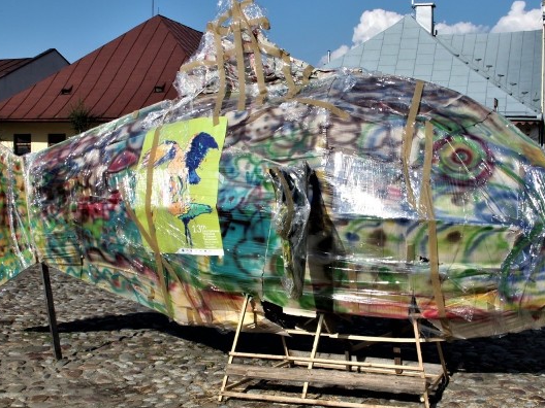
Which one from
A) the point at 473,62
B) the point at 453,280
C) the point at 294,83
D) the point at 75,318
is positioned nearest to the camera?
the point at 453,280

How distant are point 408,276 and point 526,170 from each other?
127cm

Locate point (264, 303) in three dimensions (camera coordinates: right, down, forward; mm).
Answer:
(-66, 860, 6915)

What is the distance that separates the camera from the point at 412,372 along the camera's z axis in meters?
6.82

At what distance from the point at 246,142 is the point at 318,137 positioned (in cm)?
63

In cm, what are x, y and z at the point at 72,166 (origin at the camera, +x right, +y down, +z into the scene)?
(-190, -36, 782)

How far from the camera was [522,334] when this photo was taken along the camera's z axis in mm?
9169

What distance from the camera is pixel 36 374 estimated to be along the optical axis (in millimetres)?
7529

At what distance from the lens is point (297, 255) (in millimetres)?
6190

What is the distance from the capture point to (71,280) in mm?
13746

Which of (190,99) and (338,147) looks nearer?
(338,147)

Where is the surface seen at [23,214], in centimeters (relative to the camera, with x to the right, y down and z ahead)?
(-247, 11, 817)

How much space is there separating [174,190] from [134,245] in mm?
772

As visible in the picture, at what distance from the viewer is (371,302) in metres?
6.30

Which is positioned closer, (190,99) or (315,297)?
(315,297)

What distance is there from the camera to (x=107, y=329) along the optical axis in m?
9.61

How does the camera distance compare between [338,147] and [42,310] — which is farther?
[42,310]

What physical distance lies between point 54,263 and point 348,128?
11.0ft

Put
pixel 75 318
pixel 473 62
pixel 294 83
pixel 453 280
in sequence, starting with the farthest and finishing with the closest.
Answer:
1. pixel 473 62
2. pixel 75 318
3. pixel 294 83
4. pixel 453 280

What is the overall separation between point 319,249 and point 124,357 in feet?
9.62

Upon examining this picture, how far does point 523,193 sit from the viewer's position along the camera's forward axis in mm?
6112

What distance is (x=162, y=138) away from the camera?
721 centimetres

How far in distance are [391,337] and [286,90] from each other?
7.82 feet
